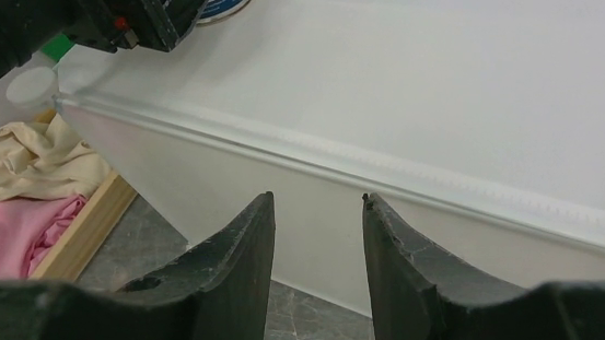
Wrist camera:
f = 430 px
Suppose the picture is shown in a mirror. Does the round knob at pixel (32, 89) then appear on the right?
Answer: Yes.
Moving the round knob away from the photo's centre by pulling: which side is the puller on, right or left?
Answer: Left.
